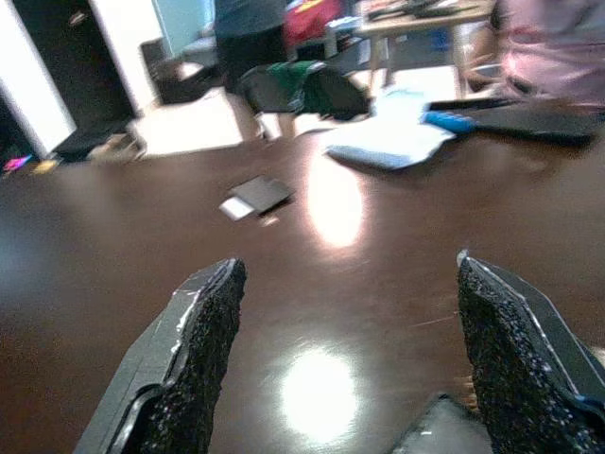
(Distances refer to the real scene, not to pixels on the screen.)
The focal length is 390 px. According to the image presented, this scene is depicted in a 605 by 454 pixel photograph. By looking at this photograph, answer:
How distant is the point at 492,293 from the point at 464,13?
4.428ft

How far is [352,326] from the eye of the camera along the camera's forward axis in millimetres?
307

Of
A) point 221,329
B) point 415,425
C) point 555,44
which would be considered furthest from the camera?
point 555,44

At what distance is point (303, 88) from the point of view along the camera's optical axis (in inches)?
35.70

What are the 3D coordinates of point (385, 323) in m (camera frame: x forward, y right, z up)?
(0.305, 0.064, -0.077)

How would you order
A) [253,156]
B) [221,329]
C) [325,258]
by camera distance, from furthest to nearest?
[253,156] → [325,258] → [221,329]

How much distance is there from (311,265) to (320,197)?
0.415 ft

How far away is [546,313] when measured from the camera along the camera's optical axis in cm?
7.7

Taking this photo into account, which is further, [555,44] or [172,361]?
[555,44]

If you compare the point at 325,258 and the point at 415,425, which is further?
the point at 325,258

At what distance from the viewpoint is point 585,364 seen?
6.6 cm

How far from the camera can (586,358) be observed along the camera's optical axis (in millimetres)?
67

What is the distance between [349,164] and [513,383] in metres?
0.48

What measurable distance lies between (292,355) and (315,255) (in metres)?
0.12

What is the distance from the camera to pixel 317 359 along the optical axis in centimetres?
28.6

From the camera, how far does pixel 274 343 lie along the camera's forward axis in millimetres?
303

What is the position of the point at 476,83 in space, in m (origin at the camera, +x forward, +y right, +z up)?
(0.938, 0.422, 0.347)

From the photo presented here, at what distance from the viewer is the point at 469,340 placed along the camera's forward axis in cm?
9.8

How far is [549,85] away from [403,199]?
0.67 meters

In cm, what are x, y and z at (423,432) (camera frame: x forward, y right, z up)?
(23.1, 7.2, -12.5)

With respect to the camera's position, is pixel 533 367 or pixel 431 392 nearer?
pixel 533 367

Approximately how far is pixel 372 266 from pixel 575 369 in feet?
0.98

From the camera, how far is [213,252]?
0.41 m
